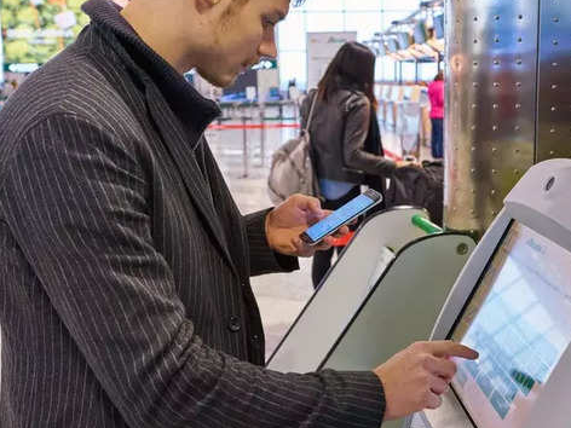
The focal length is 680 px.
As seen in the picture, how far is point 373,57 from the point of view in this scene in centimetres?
359

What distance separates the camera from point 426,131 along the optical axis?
11847 millimetres

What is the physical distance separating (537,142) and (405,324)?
63 cm

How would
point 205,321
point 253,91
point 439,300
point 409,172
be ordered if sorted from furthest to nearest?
point 253,91, point 409,172, point 439,300, point 205,321

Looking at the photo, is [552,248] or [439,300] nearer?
[552,248]

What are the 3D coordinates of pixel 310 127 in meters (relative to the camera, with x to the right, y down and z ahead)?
(0.14, -0.47, 3.70)

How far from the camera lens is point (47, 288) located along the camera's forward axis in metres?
0.85

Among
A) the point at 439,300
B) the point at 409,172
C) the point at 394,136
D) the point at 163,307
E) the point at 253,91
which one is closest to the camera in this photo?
the point at 163,307

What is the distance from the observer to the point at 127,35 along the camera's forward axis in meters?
0.99

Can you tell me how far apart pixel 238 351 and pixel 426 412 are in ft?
1.05

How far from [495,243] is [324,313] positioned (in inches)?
39.3

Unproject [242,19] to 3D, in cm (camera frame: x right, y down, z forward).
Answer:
(-7, -30, 105)

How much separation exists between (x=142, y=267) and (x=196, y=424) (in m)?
0.21

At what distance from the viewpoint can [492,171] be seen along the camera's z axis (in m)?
1.86

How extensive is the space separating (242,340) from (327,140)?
2574mm

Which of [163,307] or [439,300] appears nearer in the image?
[163,307]

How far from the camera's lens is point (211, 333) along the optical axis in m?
1.05

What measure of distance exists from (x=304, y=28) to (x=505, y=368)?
71.9 feet

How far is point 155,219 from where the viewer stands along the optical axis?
93cm

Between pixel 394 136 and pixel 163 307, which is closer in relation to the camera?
pixel 163 307

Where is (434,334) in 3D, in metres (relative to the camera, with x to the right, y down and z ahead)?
(0.27, 0.22, 1.23)

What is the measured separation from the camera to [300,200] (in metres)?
1.57

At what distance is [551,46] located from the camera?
5.66ft
